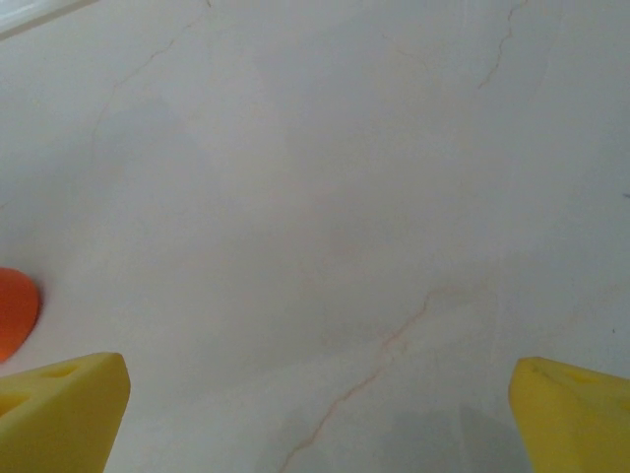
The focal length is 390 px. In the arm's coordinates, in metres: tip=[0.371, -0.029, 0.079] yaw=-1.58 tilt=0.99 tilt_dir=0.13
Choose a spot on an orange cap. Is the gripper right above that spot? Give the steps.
Orange cap: pixel (18, 291)
Going straight down, the gripper lands at: (353, 404)
Error right in the image ~ -0.166 m
Error up in the image ~ 0.052 m
Image right, in the arm's axes = (cos(yaw), sin(yaw)) = (cos(-1.58), sin(-1.58)) = (-0.009, -1.000)
Image up, in the arm's axes = (-sin(yaw), cos(yaw)) = (1.000, -0.009)
Move = error right * image right + error up * image up = -0.166 * (-0.009, -1.000) + 0.052 * (1.000, -0.009) = (0.053, 0.166) m
Goal = tip + move = (0.371, -0.029) + (0.053, 0.166) = (0.424, 0.137) m
Length of the move = sqrt(0.053**2 + 0.166**2) = 0.174 m
Lined up (within 0.02 m)? 0.174 >= 0.02, so no
